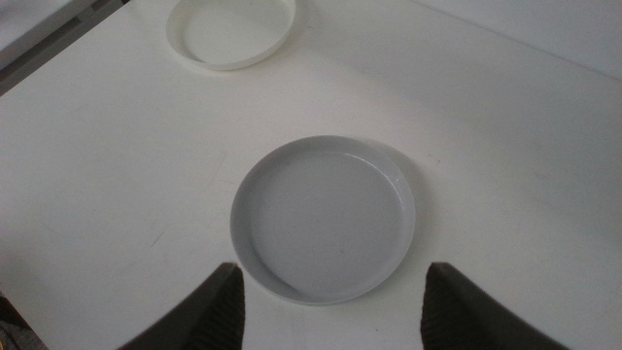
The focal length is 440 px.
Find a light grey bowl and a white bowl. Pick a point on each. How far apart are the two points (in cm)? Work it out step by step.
Light grey bowl: pixel (323, 219), depth ≈ 44.4 cm
White bowl: pixel (231, 31), depth ≈ 62.0 cm
Gap across the image ≈ 27.6 cm
Depth gap = 62.0 - 44.4 = 17.6 cm
Straight-line distance = √(gap across the image² + depth gap²) = √(27.6² + 17.6²) = 32.7 cm
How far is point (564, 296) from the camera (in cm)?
37.7
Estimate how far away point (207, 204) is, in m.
0.477
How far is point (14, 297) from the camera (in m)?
0.450
